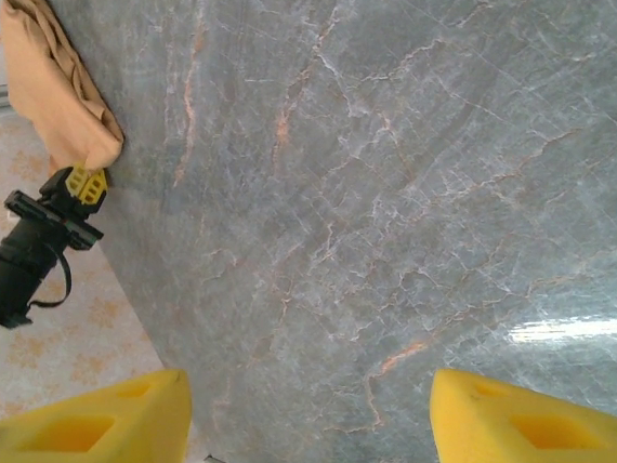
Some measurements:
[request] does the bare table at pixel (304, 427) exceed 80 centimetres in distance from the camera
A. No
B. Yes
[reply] A
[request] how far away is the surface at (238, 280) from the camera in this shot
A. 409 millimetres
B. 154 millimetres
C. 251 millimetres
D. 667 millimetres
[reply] A
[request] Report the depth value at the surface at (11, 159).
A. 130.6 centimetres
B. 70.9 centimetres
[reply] B
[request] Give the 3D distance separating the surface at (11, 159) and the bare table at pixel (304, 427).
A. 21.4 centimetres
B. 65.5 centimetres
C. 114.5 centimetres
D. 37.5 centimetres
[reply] B
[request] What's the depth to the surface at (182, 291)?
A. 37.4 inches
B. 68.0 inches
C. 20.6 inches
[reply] C
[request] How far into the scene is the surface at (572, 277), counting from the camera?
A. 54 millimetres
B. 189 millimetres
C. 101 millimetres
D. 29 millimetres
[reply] B
